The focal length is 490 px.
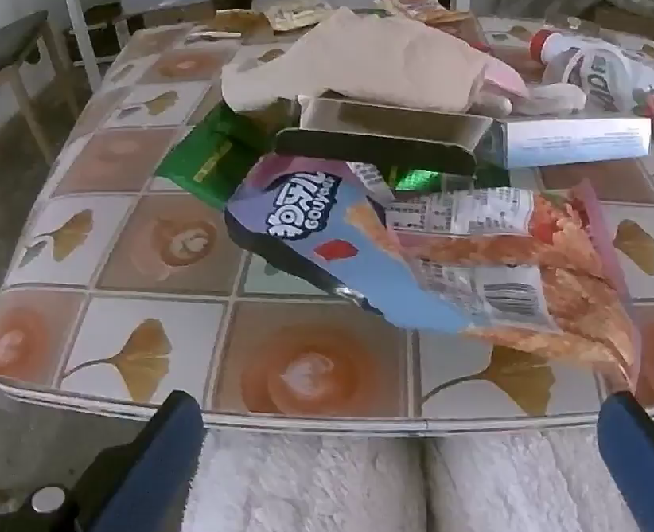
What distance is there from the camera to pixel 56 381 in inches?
9.53

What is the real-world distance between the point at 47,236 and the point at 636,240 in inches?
16.72

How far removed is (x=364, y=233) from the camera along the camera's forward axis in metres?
0.193

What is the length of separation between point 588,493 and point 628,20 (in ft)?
5.223

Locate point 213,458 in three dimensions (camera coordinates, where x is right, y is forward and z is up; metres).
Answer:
(-0.063, 0.245, -0.102)

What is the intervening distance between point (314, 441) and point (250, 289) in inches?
3.66

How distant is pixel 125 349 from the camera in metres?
0.256

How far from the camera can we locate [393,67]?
0.213 m

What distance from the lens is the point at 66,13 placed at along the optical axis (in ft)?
5.583

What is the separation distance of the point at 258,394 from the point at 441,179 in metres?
0.143

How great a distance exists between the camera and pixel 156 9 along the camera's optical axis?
1.235 m

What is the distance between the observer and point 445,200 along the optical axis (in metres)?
0.235

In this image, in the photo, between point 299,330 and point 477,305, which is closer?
point 477,305

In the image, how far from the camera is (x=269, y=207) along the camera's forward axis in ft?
0.672

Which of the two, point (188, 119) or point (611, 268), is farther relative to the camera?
point (188, 119)

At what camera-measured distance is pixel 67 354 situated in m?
0.255

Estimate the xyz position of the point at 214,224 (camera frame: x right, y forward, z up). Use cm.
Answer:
(-7.5, 32.0, 2.7)

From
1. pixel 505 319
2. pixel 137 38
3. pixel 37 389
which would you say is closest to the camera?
pixel 505 319

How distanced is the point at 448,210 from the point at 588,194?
95mm

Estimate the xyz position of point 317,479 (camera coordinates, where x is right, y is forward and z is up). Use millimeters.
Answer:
(-7, 228, -105)

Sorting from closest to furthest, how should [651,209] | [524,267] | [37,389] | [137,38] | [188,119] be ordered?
[524,267], [37,389], [651,209], [188,119], [137,38]

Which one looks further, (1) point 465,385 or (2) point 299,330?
(2) point 299,330

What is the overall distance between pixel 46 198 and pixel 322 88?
0.285 m
